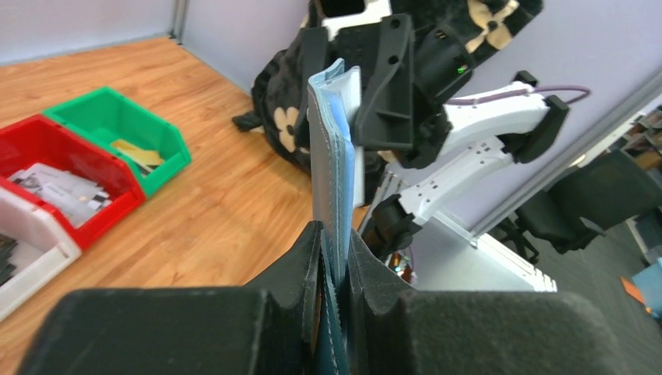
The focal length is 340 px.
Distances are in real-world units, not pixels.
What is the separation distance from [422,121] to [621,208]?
237.9 centimetres

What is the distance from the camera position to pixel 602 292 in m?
2.908

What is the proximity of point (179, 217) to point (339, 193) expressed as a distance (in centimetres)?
52.9

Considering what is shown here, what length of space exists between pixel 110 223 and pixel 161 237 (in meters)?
0.076

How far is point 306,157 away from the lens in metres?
0.735

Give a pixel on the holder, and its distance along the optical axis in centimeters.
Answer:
[331, 155], 10.5 centimeters

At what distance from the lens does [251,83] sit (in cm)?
94.7

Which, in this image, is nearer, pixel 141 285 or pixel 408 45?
pixel 408 45

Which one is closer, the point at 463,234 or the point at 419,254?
the point at 419,254

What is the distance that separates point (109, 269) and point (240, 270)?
0.593ft

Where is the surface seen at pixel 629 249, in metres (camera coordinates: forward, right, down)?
(3.906, 3.435, 0.687)

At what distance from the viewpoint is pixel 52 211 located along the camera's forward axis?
398mm

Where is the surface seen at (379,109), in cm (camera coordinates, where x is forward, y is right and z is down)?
(21.7, 2.7, -5.2)

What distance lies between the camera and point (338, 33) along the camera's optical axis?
272 mm

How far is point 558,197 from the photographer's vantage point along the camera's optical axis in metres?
2.424

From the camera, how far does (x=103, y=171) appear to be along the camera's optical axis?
49.9 centimetres

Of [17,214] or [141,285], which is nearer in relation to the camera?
[17,214]

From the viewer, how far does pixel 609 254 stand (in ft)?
11.600
